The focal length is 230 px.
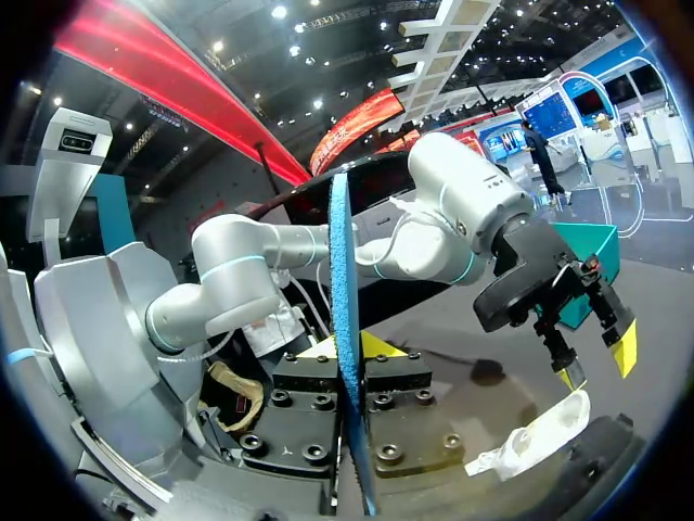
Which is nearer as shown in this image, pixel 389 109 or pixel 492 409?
pixel 492 409

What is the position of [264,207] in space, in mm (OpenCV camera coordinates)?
(-1144, -550, 2810)

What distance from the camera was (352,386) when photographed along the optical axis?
0.083 meters

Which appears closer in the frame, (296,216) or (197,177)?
(296,216)

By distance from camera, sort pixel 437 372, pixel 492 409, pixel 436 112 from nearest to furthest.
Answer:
pixel 492 409
pixel 437 372
pixel 436 112

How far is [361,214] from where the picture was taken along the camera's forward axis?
8.544 feet

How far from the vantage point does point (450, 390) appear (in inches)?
17.09

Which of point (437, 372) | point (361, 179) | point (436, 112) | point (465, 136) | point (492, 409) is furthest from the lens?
point (436, 112)

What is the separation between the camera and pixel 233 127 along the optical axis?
4676 millimetres

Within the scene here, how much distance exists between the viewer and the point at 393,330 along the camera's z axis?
868 mm

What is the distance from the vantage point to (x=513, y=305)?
143mm

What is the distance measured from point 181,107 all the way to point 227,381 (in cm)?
532.0

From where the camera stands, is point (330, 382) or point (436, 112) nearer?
point (330, 382)

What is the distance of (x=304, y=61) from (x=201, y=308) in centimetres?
598.5

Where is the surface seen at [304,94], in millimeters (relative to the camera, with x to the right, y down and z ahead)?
(-1292, -4176, 5098)

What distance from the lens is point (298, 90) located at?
4.873m

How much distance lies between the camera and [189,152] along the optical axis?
4.868m

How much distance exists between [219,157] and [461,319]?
7431mm

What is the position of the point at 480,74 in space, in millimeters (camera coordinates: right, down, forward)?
(4280, -5840, 5064)

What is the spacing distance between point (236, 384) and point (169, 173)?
259.46 inches

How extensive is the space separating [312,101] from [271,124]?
134.0 centimetres

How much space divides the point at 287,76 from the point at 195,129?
272.5cm

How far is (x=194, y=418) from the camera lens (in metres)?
0.319
